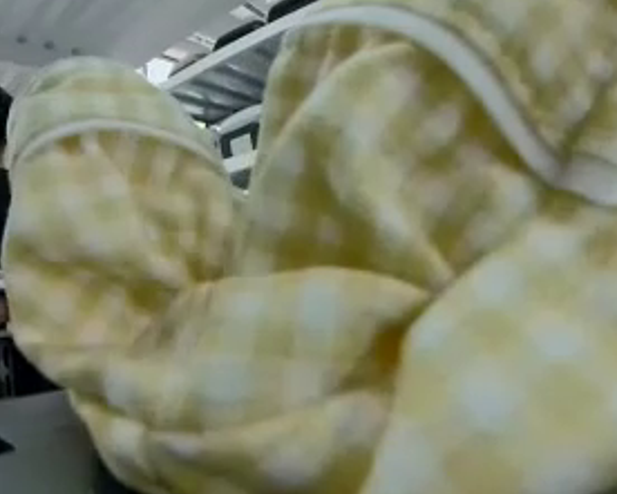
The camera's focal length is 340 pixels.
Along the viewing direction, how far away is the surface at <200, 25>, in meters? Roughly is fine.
1.97m
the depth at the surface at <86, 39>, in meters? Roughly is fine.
2.25m
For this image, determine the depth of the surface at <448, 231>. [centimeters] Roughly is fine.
7cm
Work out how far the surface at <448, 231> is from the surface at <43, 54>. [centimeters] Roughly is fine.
350cm
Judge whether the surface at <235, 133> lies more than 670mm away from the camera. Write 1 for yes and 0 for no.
1
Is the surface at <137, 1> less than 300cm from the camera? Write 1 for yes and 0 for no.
1
